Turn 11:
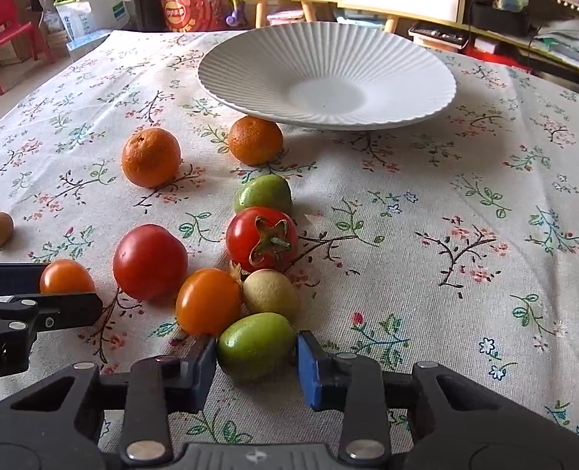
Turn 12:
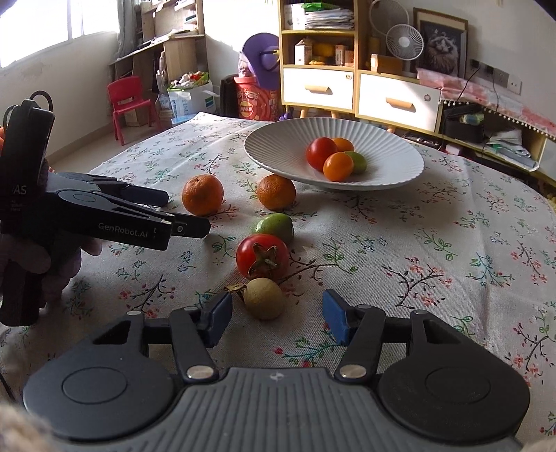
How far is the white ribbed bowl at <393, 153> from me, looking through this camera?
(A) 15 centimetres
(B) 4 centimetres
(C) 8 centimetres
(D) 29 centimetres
(D) 29 centimetres
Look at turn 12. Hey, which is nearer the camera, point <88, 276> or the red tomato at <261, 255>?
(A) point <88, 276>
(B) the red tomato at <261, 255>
(B) the red tomato at <261, 255>
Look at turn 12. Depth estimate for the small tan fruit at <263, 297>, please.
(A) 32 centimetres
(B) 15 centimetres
(B) 15 centimetres
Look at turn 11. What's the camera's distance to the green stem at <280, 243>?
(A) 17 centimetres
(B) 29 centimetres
(A) 17 centimetres
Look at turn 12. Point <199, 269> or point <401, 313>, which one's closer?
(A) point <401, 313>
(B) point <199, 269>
(A) point <401, 313>
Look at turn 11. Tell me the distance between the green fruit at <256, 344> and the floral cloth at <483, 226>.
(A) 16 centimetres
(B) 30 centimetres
(A) 16 centimetres
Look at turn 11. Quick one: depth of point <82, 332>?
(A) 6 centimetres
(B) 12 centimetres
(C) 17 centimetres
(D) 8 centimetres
(C) 17 centimetres
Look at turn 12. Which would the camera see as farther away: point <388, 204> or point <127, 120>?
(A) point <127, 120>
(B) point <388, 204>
(A) point <127, 120>
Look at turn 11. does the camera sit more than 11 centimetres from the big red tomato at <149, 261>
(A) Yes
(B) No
(A) Yes
